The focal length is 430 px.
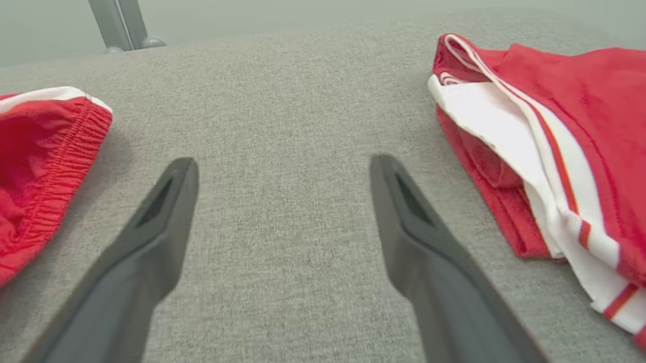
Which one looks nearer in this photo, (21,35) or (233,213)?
(233,213)

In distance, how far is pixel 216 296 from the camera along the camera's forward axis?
0.610ft

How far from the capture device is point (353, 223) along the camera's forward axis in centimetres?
21.5

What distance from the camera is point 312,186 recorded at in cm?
23.2

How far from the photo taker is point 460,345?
0.071 metres

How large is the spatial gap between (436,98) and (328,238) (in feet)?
0.318

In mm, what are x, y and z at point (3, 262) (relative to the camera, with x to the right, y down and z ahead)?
(-135, 35, 171)

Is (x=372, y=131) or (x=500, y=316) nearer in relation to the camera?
(x=500, y=316)

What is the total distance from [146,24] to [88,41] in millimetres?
102

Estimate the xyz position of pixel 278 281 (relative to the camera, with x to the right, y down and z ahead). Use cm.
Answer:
(-2.0, 4.3, 19.2)

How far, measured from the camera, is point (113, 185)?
231mm

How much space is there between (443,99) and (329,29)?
205mm

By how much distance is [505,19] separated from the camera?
40.4 centimetres

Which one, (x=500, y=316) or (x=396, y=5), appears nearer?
(x=500, y=316)

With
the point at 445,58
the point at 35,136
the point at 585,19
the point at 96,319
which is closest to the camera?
the point at 96,319

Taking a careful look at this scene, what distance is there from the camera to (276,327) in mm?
178

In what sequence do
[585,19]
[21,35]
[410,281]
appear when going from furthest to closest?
[585,19], [21,35], [410,281]

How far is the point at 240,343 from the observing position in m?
0.173

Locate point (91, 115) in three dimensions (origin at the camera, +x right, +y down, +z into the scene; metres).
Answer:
(-0.124, -0.035, 0.217)

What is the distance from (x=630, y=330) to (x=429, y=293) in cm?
14.1

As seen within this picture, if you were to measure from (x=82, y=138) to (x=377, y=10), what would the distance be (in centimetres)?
62.1

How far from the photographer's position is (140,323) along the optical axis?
0.075 metres

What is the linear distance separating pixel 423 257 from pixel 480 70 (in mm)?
215
